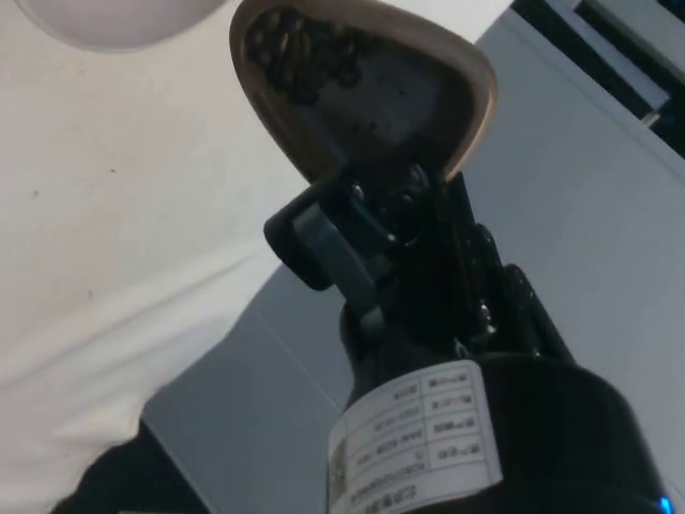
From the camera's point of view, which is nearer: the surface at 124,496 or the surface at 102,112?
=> surface at 102,112
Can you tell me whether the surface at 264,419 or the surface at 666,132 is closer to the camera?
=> surface at 666,132
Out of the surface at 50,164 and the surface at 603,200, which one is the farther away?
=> surface at 603,200
